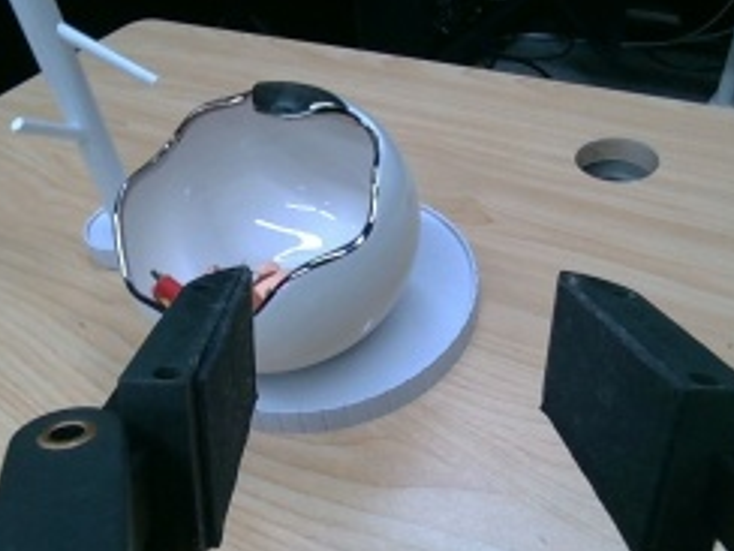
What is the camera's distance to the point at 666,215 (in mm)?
373

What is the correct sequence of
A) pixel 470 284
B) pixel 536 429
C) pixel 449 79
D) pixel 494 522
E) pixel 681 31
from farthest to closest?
pixel 681 31
pixel 449 79
pixel 470 284
pixel 536 429
pixel 494 522

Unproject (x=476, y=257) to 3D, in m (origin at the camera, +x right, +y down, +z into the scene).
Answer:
(0.061, -0.010, 0.366)

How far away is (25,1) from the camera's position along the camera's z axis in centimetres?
31.3

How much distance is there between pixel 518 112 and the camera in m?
0.472

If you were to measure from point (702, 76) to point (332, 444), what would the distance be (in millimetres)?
1707

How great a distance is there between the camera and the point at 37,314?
37.6 cm

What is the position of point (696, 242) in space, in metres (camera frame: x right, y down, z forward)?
(0.176, -0.017, 0.354)

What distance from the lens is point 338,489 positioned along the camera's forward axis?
0.270m

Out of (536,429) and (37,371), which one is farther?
(37,371)

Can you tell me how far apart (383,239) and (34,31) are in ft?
0.698

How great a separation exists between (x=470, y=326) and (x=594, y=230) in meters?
0.104

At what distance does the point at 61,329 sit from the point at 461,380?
22.7 cm

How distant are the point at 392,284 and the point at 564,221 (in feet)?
0.502

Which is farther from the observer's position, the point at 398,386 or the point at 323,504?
the point at 398,386

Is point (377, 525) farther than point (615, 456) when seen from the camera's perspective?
Yes

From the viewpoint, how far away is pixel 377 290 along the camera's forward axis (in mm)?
263

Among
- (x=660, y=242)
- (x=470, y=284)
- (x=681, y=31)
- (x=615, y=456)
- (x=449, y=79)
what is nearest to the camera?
(x=615, y=456)

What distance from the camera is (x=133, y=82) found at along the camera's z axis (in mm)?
594

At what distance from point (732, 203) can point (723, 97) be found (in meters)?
1.313

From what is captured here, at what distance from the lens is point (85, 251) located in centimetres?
41.7

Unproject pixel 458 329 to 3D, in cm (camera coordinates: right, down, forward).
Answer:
(4.3, 2.6, 31.0)

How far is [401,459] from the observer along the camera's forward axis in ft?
0.909
